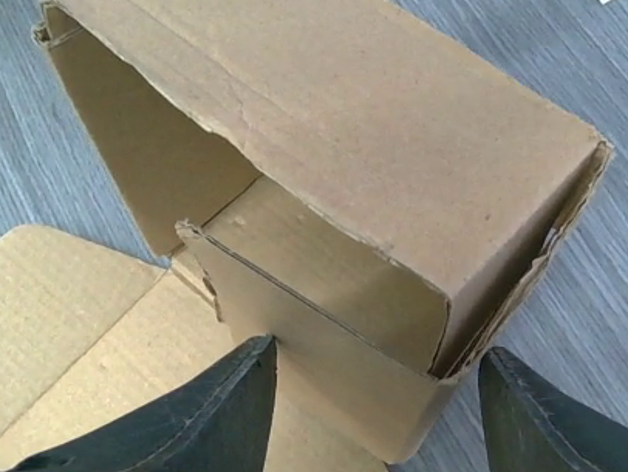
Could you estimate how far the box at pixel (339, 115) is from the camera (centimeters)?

11.9 cm or so.

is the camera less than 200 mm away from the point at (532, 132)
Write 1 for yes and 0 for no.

1

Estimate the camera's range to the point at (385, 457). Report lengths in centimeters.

Its depth is about 18.2 cm.

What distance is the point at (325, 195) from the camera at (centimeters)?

The point at (325, 195) sits about 10.7 cm away.

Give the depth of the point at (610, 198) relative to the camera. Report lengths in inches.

I'd estimate 8.8 in.

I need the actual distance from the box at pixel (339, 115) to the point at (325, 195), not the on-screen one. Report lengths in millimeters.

My estimate is 20 mm.

